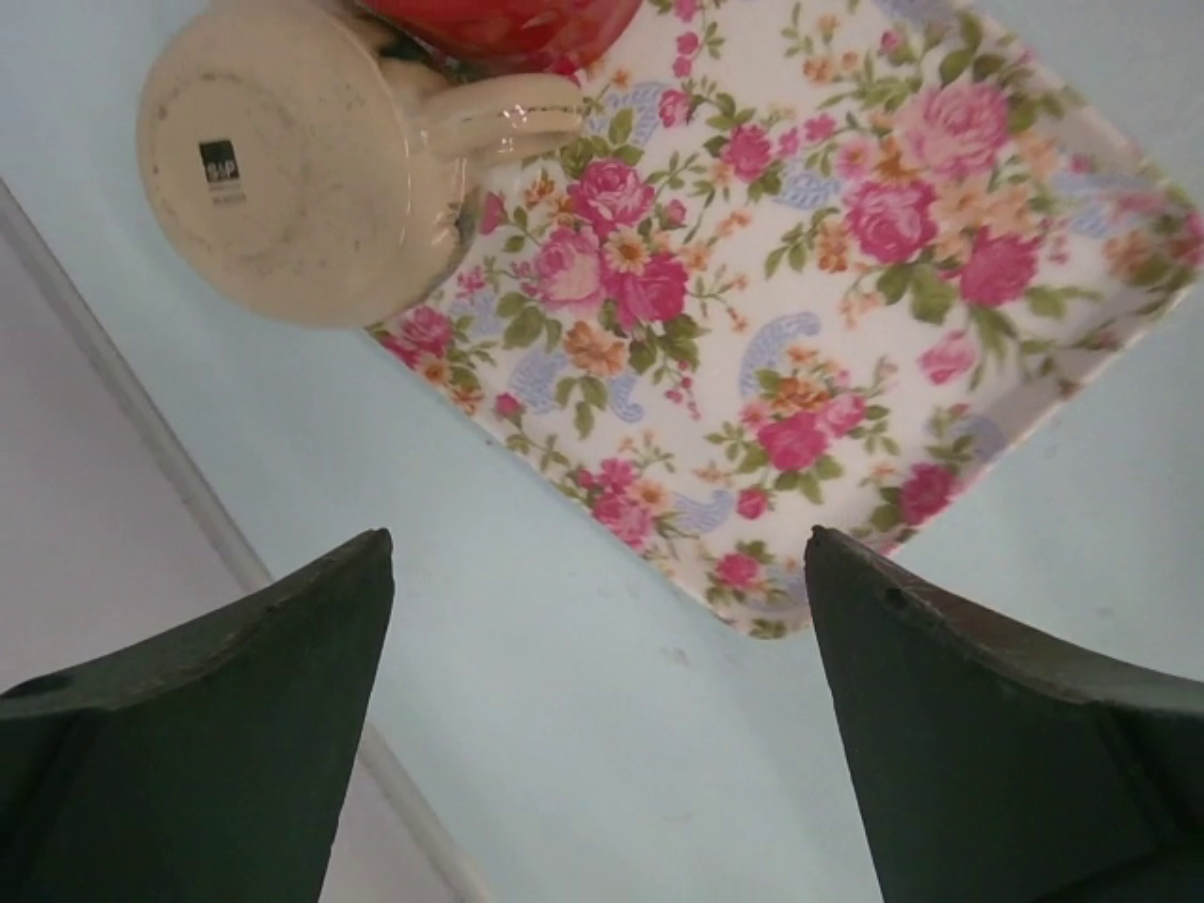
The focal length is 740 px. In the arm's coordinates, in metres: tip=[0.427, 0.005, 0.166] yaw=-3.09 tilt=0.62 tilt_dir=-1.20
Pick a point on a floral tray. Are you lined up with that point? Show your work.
Floral tray: at (828, 339)
Spot straight below the gripper: (687, 392)
Error right in the picture ≈ 0.052 m
Error up in the picture ≈ 0.021 m
Picture right, in the arm's axes = (cos(yaw), sin(yaw)) = (cos(-3.09), sin(-3.09)) = (-0.999, -0.052)
Picture up, in the arm's axes = (-sin(yaw), cos(yaw)) = (0.052, -0.999)
Move = error right × picture right + error up × picture up = 0.052 × (-0.999, -0.052) + 0.021 × (0.052, -0.999) = (-0.051, -0.024) m
New position = tip + move = (0.427, 0.005) + (-0.051, -0.024) = (0.376, -0.019) m
Length of the move = √((-0.051)² + (-0.024)²) = 0.056 m
Lined up (within 0.02 m)? 0.056 ≥ 0.02, so no
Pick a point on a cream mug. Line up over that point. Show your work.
Cream mug: at (281, 160)
Spot straight below the gripper: (687, 392)
Error right in the picture ≈ -0.100 m
Error up in the picture ≈ 0.079 m
Picture right, in the arm's axes = (cos(yaw), sin(yaw)) = (cos(-3.09), sin(-3.09)) = (-0.999, -0.052)
Picture up, in the arm's axes = (-sin(yaw), cos(yaw)) = (0.052, -0.999)
Move = error right × picture right + error up × picture up = -0.100 × (-0.999, -0.052) + 0.079 × (0.052, -0.999) = (0.104, -0.074) m
New position = tip + move = (0.427, 0.005) + (0.104, -0.074) = (0.531, -0.069) m
Length of the move = √(0.104² + (-0.074)²) = 0.128 m
Lined up to begin with (within 0.02 m)? 0.128 ≥ 0.02, so no
